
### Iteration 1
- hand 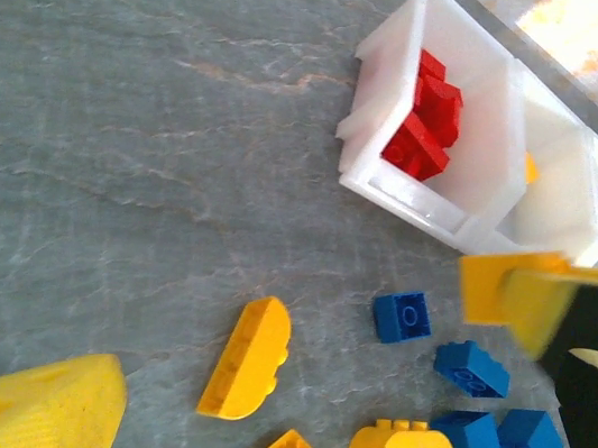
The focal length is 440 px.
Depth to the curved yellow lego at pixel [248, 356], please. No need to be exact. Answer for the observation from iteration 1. Relative to the camera, the curved yellow lego at pixel [248, 356] sits at a depth of 219 millimeters.

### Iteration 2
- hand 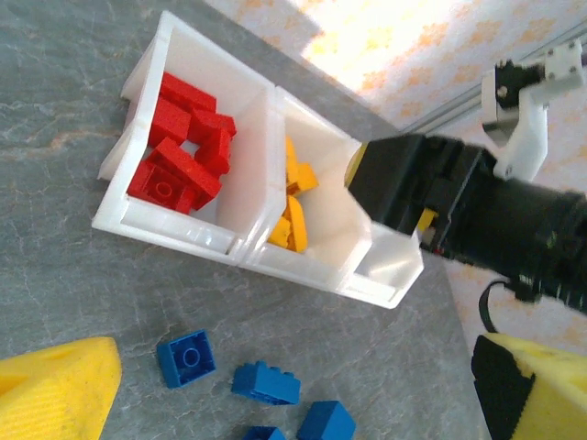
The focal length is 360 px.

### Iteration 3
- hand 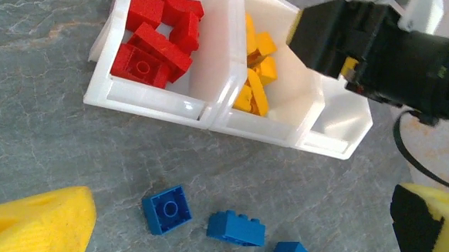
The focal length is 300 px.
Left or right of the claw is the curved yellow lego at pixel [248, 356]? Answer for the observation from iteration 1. To center on the curved yellow lego at pixel [248, 356], the arm must translate left.
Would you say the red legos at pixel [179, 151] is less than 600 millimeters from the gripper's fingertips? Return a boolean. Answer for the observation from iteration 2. True
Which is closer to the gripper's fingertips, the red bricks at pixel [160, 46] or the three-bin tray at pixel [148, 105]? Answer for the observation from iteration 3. The hand is nearer to either the red bricks at pixel [160, 46] or the three-bin tray at pixel [148, 105], and that one is the three-bin tray.
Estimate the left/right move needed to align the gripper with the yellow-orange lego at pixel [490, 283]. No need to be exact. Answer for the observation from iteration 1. The TCP must translate sideways to align with the yellow-orange lego at pixel [490, 283], by 73 millimeters right.
